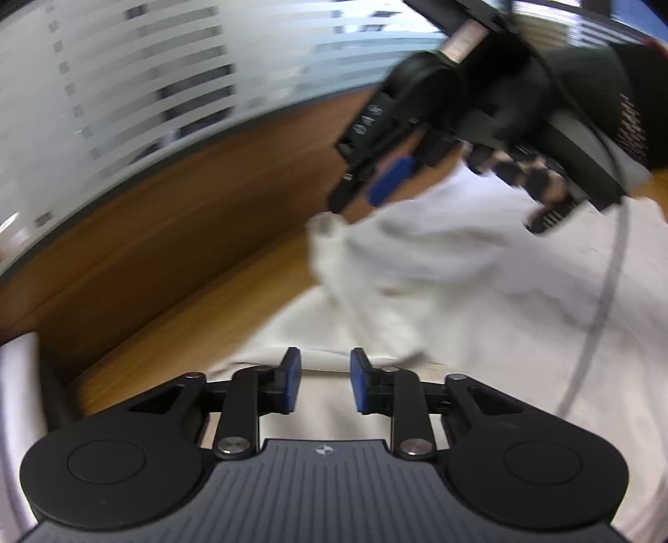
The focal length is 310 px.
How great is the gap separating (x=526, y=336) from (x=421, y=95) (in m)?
0.202

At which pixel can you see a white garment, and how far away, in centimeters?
(480, 293), 25.8 centimeters

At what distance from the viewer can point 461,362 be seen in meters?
0.214

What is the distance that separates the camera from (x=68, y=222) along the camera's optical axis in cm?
20.3

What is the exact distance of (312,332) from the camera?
0.814ft

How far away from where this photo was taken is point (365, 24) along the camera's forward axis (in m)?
0.304

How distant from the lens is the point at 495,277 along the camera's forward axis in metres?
0.269

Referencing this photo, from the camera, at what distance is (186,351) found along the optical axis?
255mm

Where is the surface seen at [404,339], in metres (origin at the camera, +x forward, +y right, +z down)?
(0.237, 0.060, 0.047)

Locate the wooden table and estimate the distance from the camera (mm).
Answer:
[188,325], 275 mm

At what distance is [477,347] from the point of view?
221 millimetres

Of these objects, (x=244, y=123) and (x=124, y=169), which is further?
(x=244, y=123)

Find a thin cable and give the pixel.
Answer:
(600, 301)

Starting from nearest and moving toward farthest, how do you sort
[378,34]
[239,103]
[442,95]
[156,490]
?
[156,490] → [442,95] → [239,103] → [378,34]

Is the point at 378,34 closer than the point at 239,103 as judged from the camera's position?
No

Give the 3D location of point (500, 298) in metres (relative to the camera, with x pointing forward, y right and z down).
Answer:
(0.251, 0.156, 0.016)

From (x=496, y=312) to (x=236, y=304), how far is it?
239 millimetres

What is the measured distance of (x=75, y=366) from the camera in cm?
24.2

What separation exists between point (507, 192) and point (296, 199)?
11.35 inches

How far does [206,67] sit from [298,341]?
0.271 m
